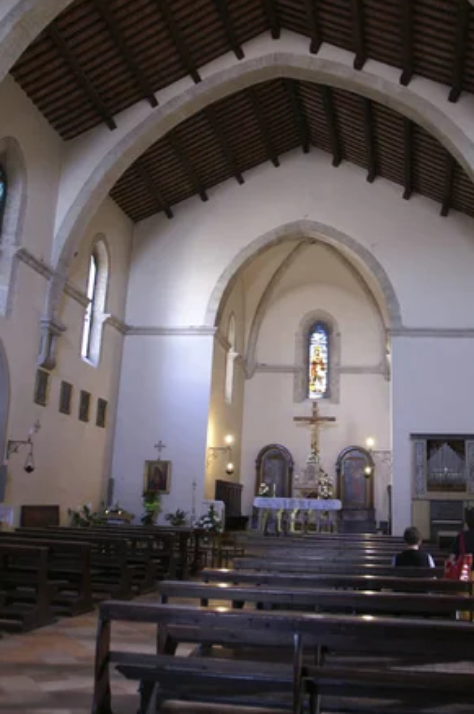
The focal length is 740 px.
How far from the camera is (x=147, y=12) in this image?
43.6 ft

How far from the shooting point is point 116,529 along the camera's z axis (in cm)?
1402

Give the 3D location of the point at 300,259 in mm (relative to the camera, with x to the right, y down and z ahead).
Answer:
(2138, -3290, 24740)

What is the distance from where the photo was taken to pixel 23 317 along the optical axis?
14.7m

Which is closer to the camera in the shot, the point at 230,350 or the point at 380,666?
the point at 380,666

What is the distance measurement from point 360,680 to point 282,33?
15.0 metres

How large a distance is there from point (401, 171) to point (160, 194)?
6305mm

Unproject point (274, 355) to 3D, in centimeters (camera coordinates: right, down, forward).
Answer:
(129, -6, 2546)

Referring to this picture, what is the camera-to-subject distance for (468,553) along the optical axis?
20.3ft

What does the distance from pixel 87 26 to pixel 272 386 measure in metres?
14.5

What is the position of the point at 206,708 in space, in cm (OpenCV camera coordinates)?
(-16, 182, 394)

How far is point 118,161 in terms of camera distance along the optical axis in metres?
16.0

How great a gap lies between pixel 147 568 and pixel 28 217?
748cm

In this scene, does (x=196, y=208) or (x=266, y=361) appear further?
(x=266, y=361)

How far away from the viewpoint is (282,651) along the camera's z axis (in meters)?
4.71

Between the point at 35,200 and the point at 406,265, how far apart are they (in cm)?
954

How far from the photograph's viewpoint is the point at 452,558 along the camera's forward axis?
6.66 metres

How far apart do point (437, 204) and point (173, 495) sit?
10.2 metres

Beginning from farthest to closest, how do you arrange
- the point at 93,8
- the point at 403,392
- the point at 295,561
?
the point at 403,392 > the point at 93,8 > the point at 295,561

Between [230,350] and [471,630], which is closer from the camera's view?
[471,630]

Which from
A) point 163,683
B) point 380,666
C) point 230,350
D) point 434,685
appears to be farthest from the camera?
point 230,350

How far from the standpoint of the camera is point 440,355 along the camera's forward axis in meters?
18.6

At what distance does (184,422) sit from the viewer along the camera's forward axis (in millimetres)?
19637
